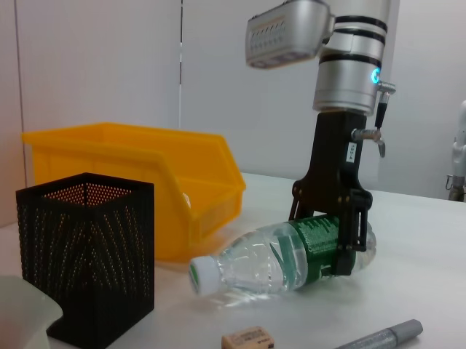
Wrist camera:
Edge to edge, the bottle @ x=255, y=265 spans 6 centimeters.
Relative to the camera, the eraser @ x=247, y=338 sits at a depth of 32 centimeters.
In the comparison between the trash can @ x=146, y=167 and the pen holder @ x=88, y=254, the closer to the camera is the pen holder.
